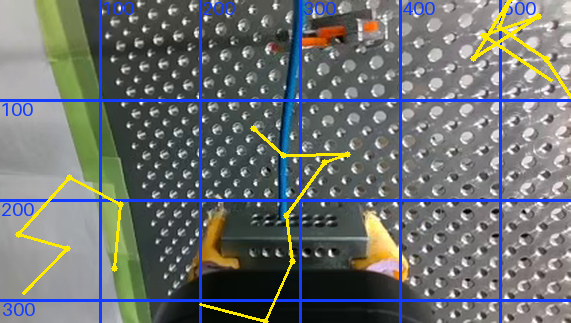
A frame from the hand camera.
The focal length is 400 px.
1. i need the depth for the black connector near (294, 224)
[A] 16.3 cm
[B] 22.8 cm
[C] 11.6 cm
C
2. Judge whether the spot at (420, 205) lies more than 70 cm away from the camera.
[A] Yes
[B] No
B
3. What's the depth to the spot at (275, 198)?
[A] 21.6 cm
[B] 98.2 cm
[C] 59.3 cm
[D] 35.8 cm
D
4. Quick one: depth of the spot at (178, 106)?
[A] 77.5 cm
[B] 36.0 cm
B
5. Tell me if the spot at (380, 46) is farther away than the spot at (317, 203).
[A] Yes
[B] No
B
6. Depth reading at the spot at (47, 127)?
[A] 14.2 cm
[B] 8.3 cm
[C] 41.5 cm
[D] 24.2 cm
C
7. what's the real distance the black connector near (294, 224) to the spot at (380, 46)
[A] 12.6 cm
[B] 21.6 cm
B
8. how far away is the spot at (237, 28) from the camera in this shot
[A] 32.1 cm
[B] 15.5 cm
A
